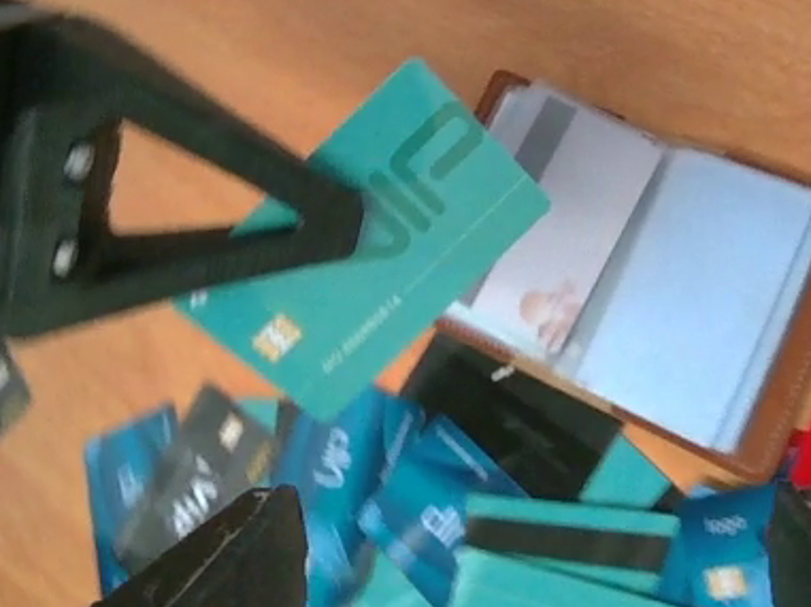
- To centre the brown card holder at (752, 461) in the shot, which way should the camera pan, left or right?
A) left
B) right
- B
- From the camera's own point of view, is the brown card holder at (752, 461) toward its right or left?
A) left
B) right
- B
